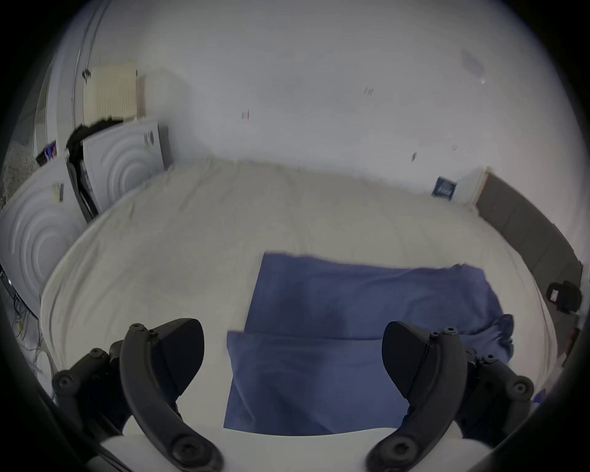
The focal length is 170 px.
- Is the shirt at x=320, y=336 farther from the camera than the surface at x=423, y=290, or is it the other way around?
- the surface at x=423, y=290
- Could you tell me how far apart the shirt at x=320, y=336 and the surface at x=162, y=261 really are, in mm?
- ~347 millimetres
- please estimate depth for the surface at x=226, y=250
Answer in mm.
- ~355 millimetres
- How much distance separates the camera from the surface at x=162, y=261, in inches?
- ~12.1 inches
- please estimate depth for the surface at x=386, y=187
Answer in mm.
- ~789 millimetres
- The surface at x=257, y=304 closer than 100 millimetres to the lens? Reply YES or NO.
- NO
